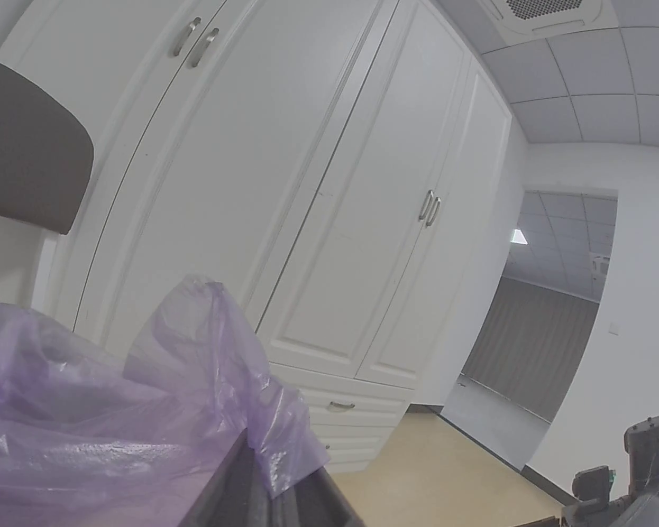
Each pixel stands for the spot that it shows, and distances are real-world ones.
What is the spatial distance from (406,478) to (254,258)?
51.35 inches

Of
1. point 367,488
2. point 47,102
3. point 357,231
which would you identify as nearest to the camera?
point 47,102

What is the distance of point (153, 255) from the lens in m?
0.475

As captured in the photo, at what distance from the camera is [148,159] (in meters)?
0.441

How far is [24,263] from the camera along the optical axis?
0.317m

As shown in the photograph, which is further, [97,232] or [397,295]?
[397,295]

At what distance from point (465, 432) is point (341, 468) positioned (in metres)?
1.859

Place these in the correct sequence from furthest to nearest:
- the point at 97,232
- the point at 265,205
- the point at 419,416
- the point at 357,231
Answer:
the point at 419,416 > the point at 357,231 > the point at 265,205 > the point at 97,232

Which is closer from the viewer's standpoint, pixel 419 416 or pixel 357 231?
pixel 357 231

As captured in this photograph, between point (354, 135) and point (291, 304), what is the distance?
0.464 metres

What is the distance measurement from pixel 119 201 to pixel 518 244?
5.887 meters

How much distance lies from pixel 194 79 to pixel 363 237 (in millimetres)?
559

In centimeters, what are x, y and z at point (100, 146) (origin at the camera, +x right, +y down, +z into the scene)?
(-41.4, -23.5, 38.2)

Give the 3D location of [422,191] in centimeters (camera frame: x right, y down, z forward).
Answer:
(29.8, -22.8, 86.8)

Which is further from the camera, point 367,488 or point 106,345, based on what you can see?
point 367,488

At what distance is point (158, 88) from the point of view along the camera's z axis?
16.71 inches

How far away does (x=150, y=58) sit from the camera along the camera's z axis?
1.317 feet

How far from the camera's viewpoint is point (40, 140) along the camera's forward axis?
251 millimetres

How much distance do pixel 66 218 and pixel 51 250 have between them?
2.69 inches

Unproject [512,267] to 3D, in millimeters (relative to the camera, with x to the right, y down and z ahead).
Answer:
(3911, 25, 5463)

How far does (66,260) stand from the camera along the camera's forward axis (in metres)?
0.375

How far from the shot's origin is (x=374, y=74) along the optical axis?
27.47 inches

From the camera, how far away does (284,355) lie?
688 mm
